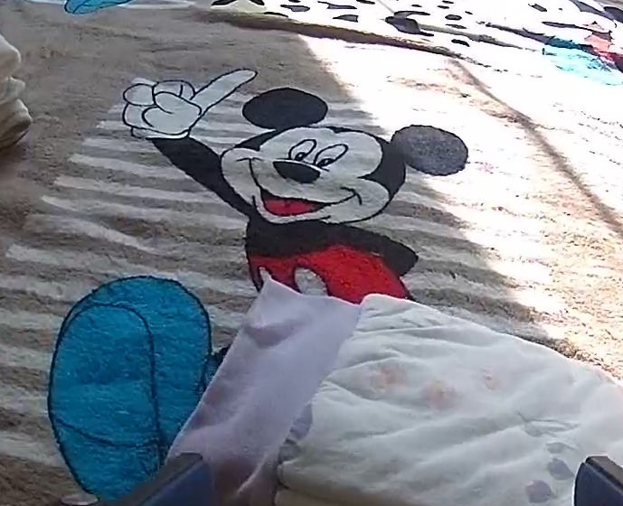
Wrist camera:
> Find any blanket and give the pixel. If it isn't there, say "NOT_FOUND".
(482, 163)
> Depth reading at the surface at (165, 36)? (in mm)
I'd say 549 mm.
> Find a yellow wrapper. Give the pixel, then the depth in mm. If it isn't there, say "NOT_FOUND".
NOT_FOUND
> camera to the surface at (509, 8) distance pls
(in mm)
The surface at (509, 8) sits about 726 mm away.
